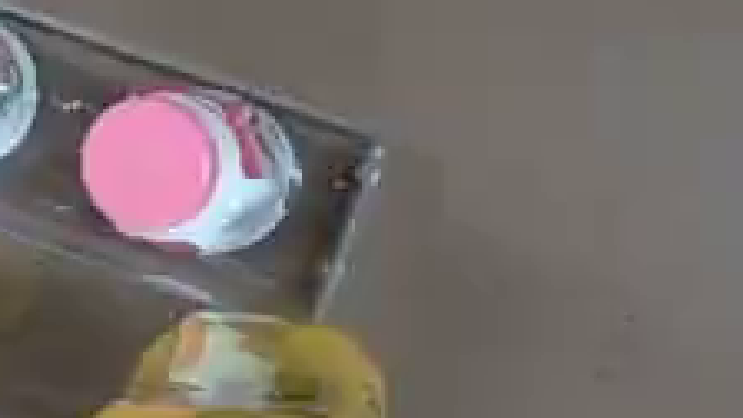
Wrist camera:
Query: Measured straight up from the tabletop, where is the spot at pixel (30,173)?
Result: It's 0.0 cm up.
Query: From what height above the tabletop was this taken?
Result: The camera is at 57.8 cm.
